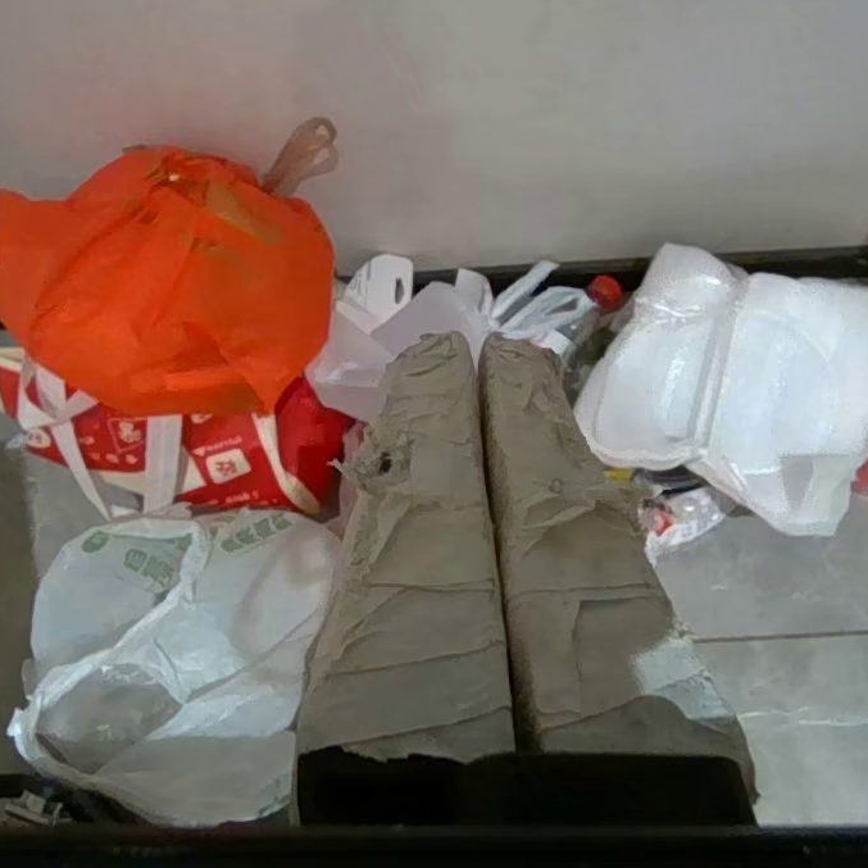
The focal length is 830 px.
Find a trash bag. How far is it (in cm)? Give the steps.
Location: (157, 642)
Opposite edges: (138, 809), (196, 518)
Span in the image = √((196 − 138)² + (809 − 518)²) = 297 px
Real span ≈ 18.4 cm
Depth = focal length × real span / span in the image = 830 × 18.4 / 297 = 51.4 cm
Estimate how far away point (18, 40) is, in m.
0.549
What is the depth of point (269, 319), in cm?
57.3
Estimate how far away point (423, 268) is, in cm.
83.3
